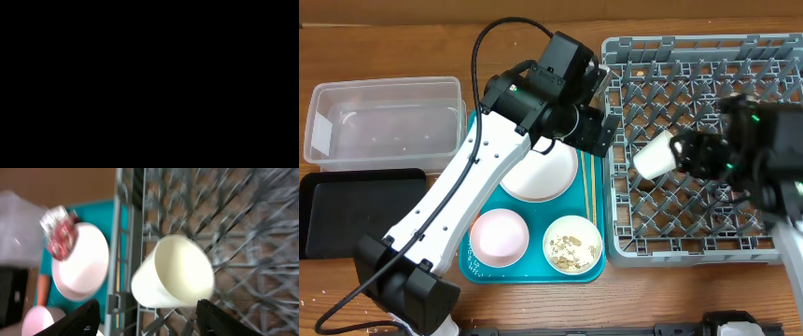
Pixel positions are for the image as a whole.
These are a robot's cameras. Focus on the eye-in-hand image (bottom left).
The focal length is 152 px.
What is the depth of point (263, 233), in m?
0.236
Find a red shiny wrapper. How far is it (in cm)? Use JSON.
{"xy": [58, 233], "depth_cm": 36.9}
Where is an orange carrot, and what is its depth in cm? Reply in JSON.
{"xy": [42, 289], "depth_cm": 40.4}
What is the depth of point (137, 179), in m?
0.313
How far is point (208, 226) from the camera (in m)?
0.275
